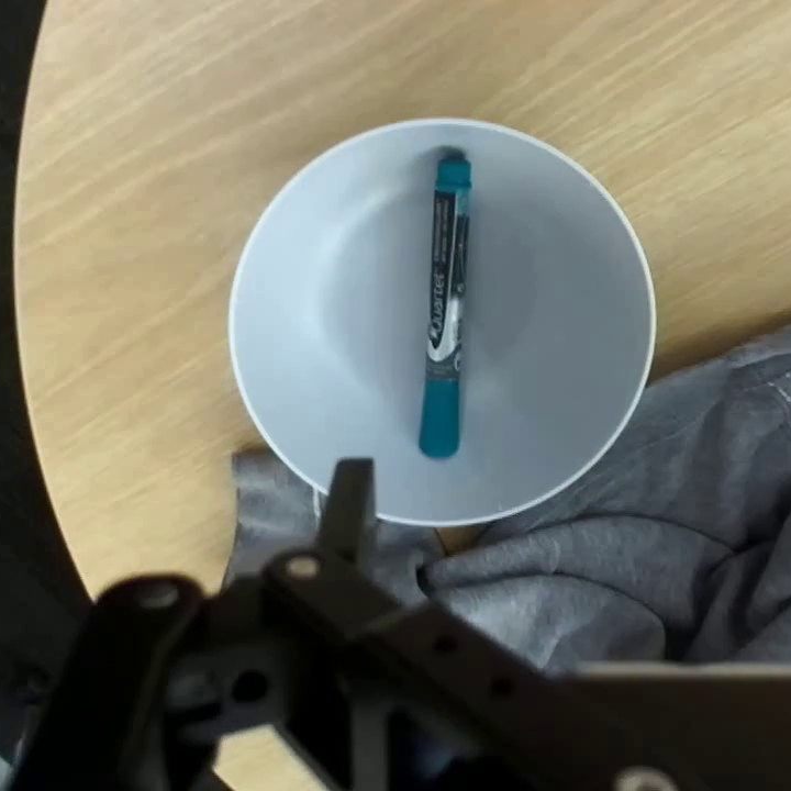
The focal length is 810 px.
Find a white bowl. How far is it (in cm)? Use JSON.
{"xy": [568, 318], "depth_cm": 36.7}
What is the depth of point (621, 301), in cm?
34.0
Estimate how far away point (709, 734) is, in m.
0.09
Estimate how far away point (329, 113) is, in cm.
34.3
